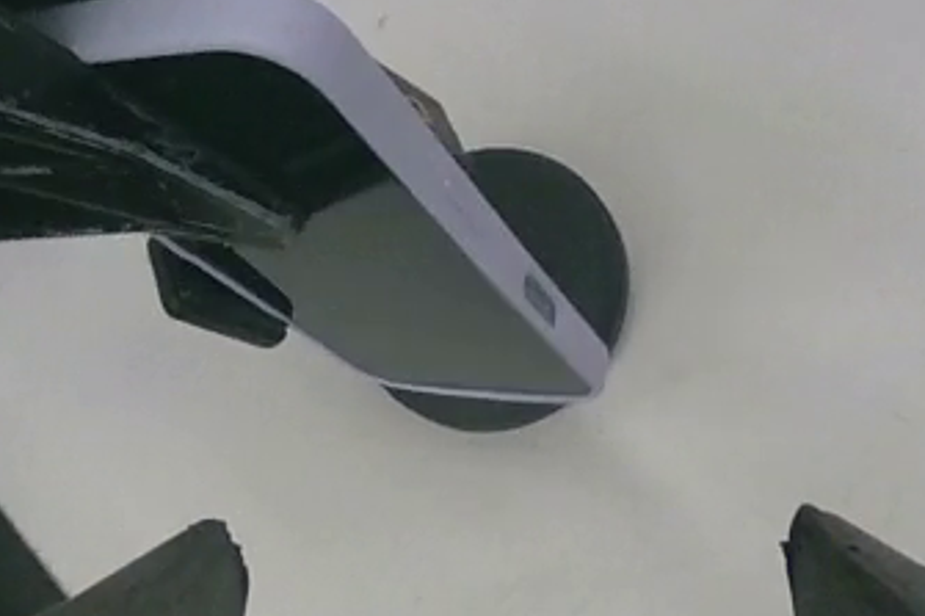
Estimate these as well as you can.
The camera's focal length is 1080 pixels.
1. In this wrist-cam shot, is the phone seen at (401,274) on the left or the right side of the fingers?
Left.
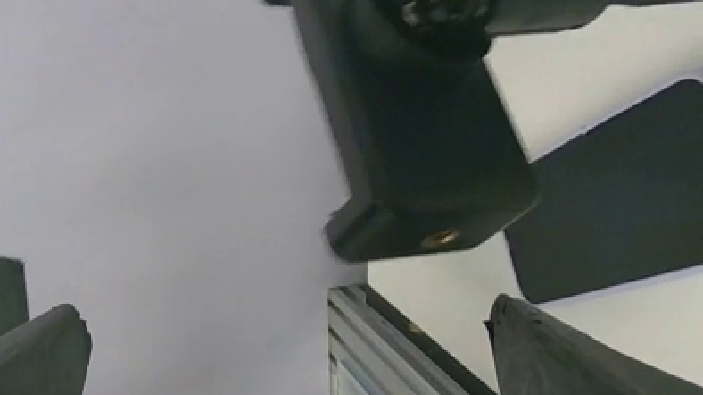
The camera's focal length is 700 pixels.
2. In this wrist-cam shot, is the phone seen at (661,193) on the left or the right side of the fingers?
Right.
